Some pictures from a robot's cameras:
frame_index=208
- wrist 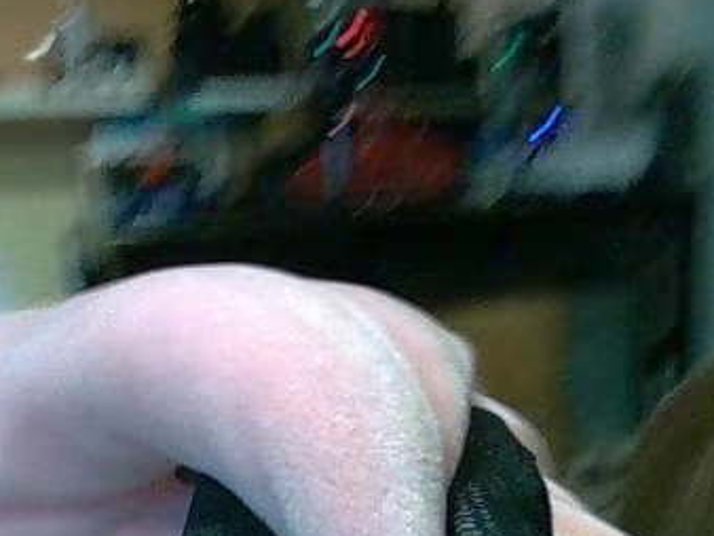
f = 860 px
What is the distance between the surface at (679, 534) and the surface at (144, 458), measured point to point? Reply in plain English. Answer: Measured in 3D, the distance from the surface at (679, 534) to the surface at (144, 458) is 52.8 centimeters.
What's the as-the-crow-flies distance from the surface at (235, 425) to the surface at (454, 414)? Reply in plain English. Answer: A string stretched from the surface at (235, 425) to the surface at (454, 414) would measure 1.8 centimeters.
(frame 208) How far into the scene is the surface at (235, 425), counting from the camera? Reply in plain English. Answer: The surface at (235, 425) sits 6.8 centimeters from the camera.
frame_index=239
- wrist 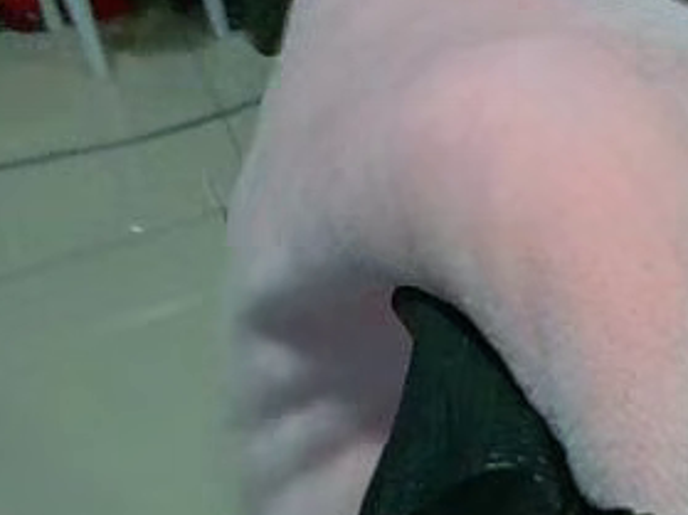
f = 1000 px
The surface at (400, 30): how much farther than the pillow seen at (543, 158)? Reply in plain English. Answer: The surface at (400, 30) is more remote from the camera than the pillow seen at (543, 158) by 5.1 centimeters.
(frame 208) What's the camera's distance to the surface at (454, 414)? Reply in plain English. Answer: From where the picture was taken, the surface at (454, 414) is about 7.1 centimeters away.
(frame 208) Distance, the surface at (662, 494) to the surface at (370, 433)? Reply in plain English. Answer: Measured point to point, the surface at (662, 494) and the surface at (370, 433) are 54.8 centimeters apart.
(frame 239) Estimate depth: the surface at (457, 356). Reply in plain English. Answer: From the lens, the surface at (457, 356) is about 6.9 centimeters away.
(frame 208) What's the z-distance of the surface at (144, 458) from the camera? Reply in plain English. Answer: Seen from the camera, the surface at (144, 458) lies at a depth of 8.7 centimeters.
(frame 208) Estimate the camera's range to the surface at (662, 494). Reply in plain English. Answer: The distance between the camera and the surface at (662, 494) comes out to 55.8 centimeters.
